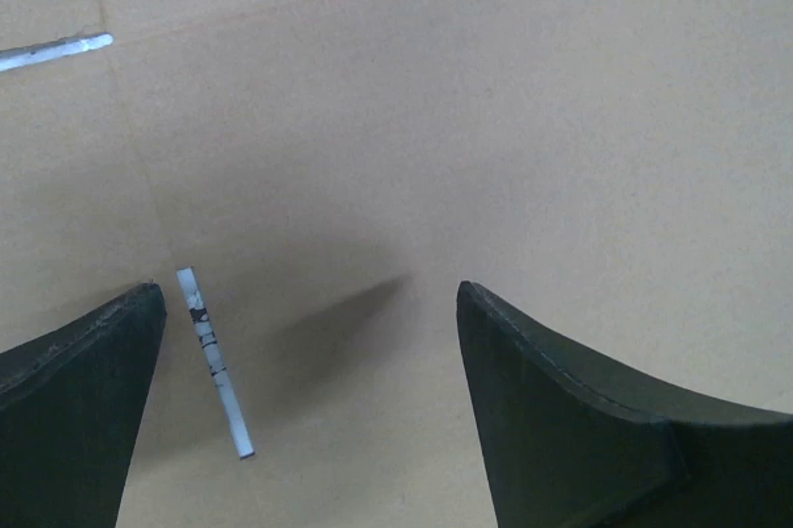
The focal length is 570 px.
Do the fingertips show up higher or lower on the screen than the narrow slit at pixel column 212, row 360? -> The fingertips are higher in the picture.
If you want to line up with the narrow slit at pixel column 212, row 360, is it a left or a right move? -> My answer: left.
